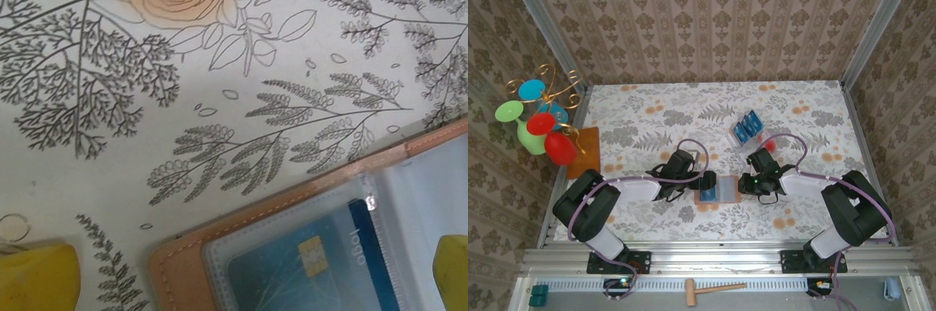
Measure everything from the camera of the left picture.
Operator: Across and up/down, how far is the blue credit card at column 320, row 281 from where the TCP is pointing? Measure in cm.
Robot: right by 2.1 cm and down by 2.4 cm
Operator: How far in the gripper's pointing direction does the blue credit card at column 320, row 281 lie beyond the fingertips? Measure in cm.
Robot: 1.3 cm
